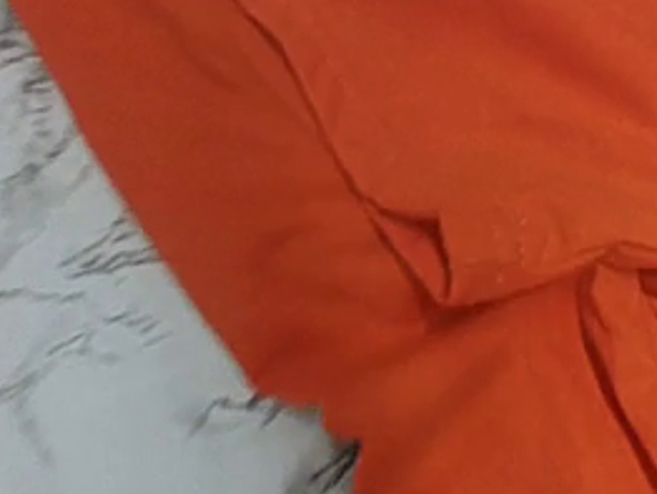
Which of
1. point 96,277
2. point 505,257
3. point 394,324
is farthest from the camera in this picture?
point 96,277

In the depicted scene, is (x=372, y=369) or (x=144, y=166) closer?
(x=372, y=369)

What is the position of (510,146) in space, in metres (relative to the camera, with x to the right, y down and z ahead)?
(0.046, -0.026, 0.212)

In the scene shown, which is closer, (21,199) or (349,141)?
(349,141)

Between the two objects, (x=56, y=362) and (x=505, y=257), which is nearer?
(x=505, y=257)

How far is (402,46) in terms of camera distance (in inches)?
8.88

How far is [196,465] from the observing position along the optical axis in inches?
8.56

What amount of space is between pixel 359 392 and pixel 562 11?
0.380 ft

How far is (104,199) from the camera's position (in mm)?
239

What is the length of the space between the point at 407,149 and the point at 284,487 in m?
0.09

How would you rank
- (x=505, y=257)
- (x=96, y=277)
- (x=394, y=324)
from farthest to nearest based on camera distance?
(x=96, y=277) > (x=394, y=324) > (x=505, y=257)

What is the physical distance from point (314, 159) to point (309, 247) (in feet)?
0.08

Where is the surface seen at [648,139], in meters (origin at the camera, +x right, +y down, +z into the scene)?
(0.083, -0.028, 0.208)

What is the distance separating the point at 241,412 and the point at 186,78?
0.307 ft

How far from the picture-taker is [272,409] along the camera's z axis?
219mm

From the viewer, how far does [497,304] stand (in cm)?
20.8

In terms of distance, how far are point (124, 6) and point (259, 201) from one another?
0.08m

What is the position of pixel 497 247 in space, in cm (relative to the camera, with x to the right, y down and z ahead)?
(3.8, 0.0, 18.7)

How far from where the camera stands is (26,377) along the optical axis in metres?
0.23

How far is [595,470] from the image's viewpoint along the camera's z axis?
19.9 cm

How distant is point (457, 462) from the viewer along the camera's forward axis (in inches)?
8.05

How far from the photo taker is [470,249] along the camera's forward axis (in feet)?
0.61

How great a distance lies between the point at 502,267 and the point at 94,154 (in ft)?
0.41
